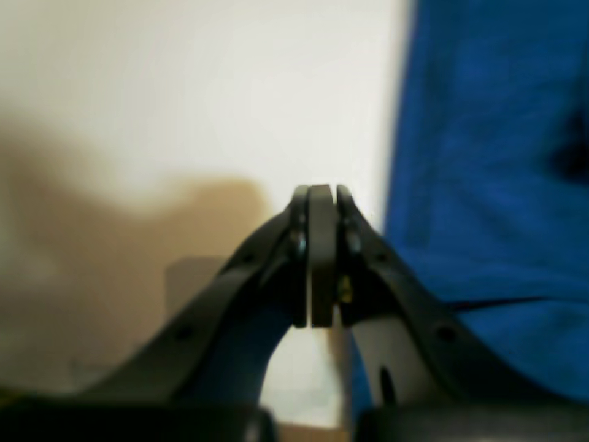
**What's the depth to the point at x=258, y=218? Measure in cm.**
16.0 cm.

**The point at x=426, y=304 is how far from the point at x=327, y=102? Measure in cm.**
10.9 cm.

**Tell me how far it is between the point at x=342, y=382 and the point at x=24, y=42. Measure in cm.**
23.7 cm.

**Determine whether the point at x=279, y=73 is located at a distance greater than 7 cm from the camera. Answer yes or no.**
Yes.

**Please determine how far apart the point at x=380, y=183 and the point at x=258, y=218 are. Measure in cm.**
5.9 cm.

**what is distance of the point at x=327, y=102 to the camera
Measure in cm.**
14.9 cm.

**how far away is the point at x=380, y=183 from the camera in this shot
Measure in cm.**
14.7 cm.

**depth of the point at x=342, y=382
Measure in cm.**
15.9 cm.

